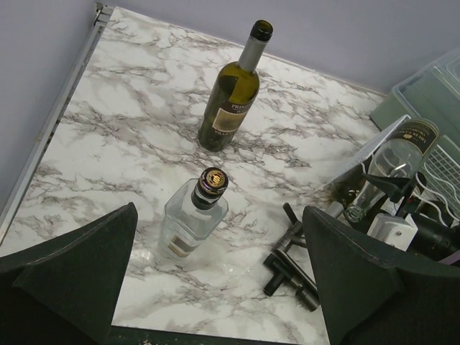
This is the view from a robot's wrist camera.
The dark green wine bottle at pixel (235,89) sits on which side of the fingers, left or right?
The answer is right.

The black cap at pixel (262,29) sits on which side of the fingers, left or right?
The answer is right.

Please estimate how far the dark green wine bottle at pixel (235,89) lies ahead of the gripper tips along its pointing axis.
31.9cm along the approach axis.

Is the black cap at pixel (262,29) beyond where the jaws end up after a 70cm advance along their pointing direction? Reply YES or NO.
NO

